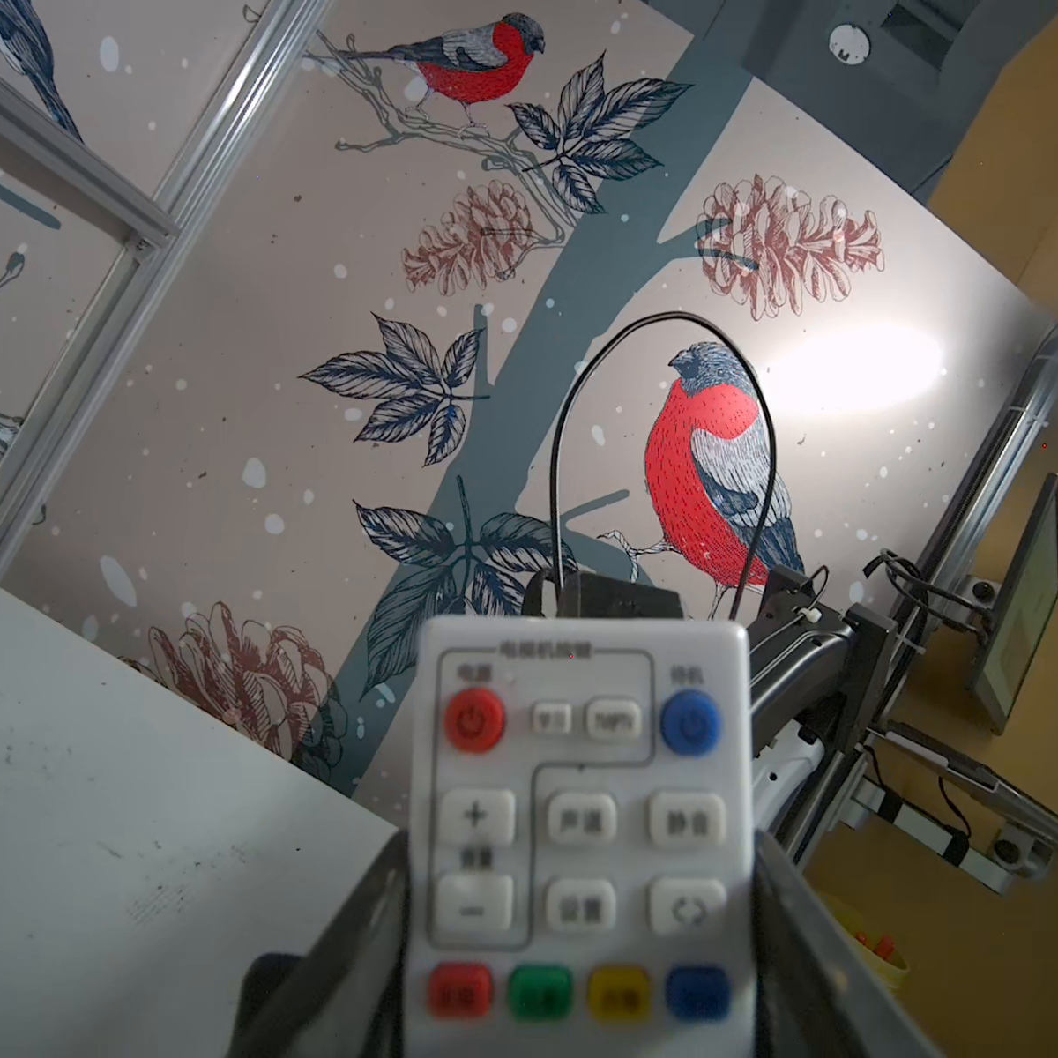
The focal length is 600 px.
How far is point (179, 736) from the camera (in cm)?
60.0
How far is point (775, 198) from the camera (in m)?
0.728
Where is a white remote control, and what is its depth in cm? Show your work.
Position in the image: (577, 945)
Edge pixels: (410, 837), (751, 837)
Apparent size = 751 - 410 = 341 px
Real size ≈ 4.6 cm
Distance = focal length * real size / apparent size = 600 * 4.6 / 341 = 8.1 cm
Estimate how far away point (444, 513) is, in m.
0.728
